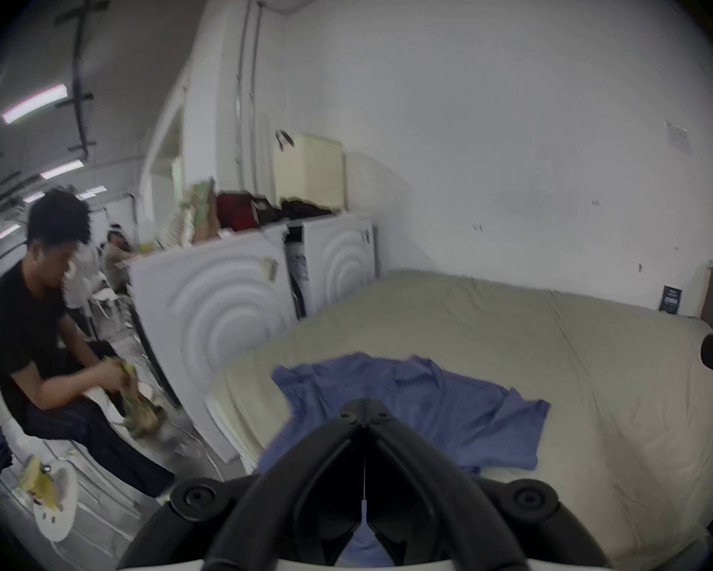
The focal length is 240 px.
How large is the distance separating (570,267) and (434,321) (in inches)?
28.46

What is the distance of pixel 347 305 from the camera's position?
2.366 feet

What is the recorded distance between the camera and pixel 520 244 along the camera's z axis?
83.3 centimetres

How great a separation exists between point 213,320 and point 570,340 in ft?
3.123

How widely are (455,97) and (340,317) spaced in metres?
1.075

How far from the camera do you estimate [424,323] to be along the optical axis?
61.0 centimetres

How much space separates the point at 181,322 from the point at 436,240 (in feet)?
3.303

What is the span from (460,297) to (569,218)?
613 mm

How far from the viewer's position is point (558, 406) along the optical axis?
0.298 m

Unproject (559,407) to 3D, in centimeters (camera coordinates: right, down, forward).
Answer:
(38.1, 22.5, 29.5)

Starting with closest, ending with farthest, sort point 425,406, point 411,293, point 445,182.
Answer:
point 425,406, point 411,293, point 445,182

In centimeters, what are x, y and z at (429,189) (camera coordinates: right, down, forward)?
(32.7, -43.9, 99.1)

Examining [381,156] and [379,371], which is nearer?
[379,371]

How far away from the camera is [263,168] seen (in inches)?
46.53

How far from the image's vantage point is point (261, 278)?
0.623 meters

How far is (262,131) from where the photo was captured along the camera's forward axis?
1100 mm

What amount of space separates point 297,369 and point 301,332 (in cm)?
17.1

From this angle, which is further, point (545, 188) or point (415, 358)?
point (545, 188)

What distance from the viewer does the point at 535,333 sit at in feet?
1.692

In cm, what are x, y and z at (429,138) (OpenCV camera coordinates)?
(32.8, -67.8, 92.5)

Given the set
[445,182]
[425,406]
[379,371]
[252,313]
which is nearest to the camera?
[425,406]

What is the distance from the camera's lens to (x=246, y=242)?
1.873 feet

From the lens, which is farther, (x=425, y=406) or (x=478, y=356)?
(x=478, y=356)
